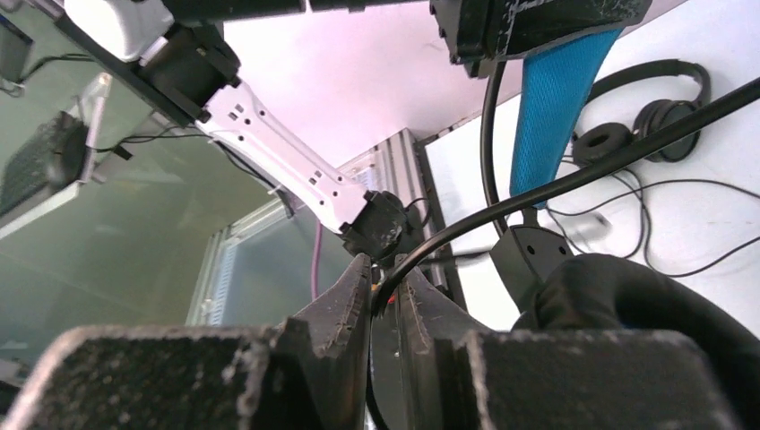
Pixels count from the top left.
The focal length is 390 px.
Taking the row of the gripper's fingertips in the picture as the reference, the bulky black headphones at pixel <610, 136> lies above it.
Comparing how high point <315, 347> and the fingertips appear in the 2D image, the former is lower.
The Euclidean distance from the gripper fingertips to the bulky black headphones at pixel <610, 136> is 41.6 centimeters.
